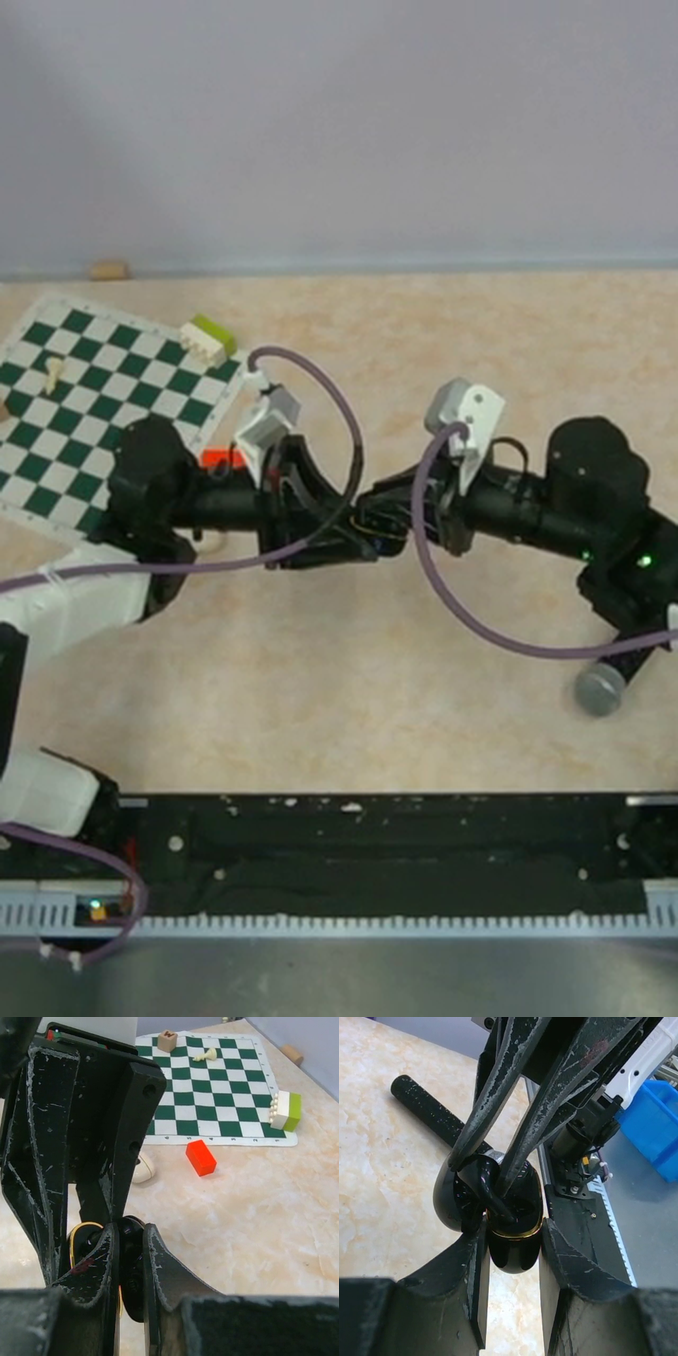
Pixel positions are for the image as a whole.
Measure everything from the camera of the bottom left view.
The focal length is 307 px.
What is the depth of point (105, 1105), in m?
0.17
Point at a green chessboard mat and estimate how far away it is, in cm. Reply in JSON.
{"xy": [210, 1095], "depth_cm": 57.2}
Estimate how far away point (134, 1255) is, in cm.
13.6
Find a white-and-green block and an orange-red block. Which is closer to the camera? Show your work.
White-and-green block: pixel (287, 1111), depth ~ 50.7 cm
Orange-red block: pixel (201, 1157), depth ~ 45.9 cm
Depths: 45.9 < 50.7
Closer to the camera: orange-red block
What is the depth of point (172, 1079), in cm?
59.4
